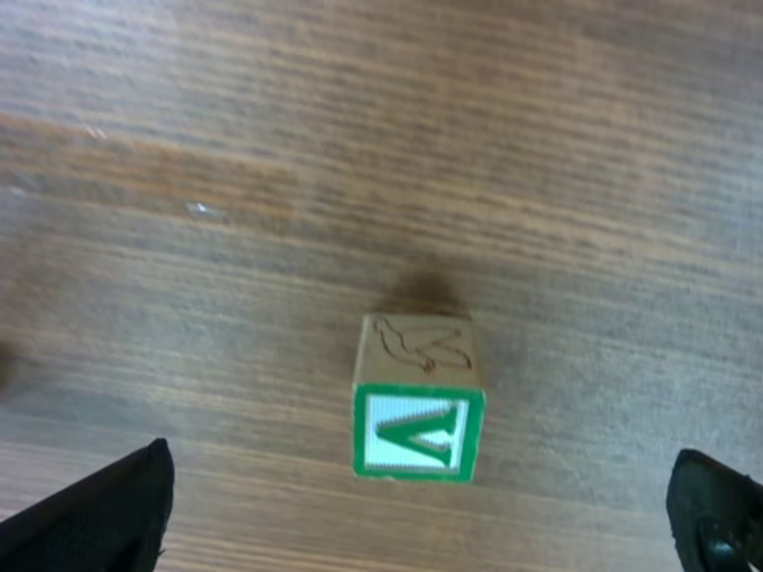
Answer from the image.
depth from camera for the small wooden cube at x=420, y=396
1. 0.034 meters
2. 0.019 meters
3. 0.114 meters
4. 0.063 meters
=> 3. 0.114 meters
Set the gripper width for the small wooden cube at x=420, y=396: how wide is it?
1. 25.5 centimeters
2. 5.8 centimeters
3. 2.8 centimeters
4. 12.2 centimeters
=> 3. 2.8 centimeters
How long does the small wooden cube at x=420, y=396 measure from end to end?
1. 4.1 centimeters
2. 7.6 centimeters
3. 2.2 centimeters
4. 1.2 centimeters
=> 1. 4.1 centimeters
